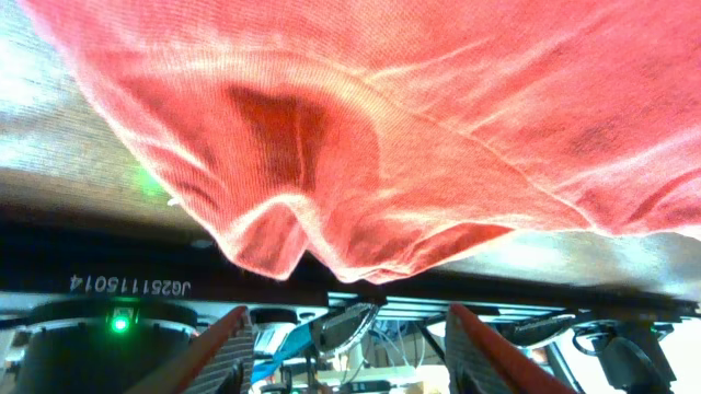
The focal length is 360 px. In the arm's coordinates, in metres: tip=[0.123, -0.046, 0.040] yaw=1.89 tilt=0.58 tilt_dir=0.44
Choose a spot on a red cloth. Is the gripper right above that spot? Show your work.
Red cloth: at (366, 131)
Going straight down, the gripper lands at: (337, 187)
Error right in the image ≈ 0.009 m
Error up in the image ≈ 0.015 m
Image right, in the arm's axes = (cos(yaw), sin(yaw)) = (cos(1.89), sin(1.89)) = (-0.314, 0.949)
Image up, in the arm's axes = (-sin(yaw), cos(yaw)) = (-0.949, -0.314)
Move = error right * image right + error up * image up = 0.009 * (-0.314, 0.949) + 0.015 * (-0.949, -0.314) = (-0.017, 0.004) m
Goal = tip + move = (0.123, -0.046) + (-0.017, 0.004) = (0.106, -0.042) m
Length of the move = sqrt((-0.017)^2 + 0.004^2) = 0.017 m
Lined up (within 0.02 m)? 0.017 < 0.02, so yes
